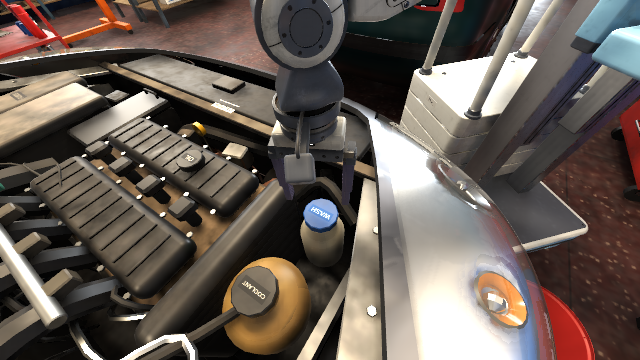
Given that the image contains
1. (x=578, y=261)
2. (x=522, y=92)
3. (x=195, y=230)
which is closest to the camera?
(x=195, y=230)

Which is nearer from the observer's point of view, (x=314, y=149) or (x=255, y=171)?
(x=314, y=149)

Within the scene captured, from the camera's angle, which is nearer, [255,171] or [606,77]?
[255,171]

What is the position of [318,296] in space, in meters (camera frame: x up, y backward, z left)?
(-0.396, -0.770, 0.005)

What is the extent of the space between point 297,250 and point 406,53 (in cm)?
125.7

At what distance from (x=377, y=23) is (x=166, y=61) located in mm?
1084

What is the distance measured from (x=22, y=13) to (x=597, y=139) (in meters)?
4.206

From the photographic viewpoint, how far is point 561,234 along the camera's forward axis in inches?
34.66

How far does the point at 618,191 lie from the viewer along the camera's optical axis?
123.6 centimetres

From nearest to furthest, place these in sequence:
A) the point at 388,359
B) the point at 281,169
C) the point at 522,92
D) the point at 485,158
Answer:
1. the point at 388,359
2. the point at 281,169
3. the point at 522,92
4. the point at 485,158

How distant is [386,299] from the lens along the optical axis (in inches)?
9.85

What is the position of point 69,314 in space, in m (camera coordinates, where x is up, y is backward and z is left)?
(-0.180, -0.302, 0.335)

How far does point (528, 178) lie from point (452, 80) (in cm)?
52.6

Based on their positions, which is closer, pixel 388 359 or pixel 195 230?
pixel 388 359

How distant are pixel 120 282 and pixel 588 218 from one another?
1.854m

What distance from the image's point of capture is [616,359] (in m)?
0.810

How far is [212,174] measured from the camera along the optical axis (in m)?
0.470

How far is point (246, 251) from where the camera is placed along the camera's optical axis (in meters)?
0.396

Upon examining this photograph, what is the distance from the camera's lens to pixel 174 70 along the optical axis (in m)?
0.819

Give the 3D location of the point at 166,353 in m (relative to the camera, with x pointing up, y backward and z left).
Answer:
(-0.209, -0.273, 0.185)

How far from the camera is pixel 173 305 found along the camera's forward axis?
32.7 cm

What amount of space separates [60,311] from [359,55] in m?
1.616

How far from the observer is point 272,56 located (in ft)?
0.552
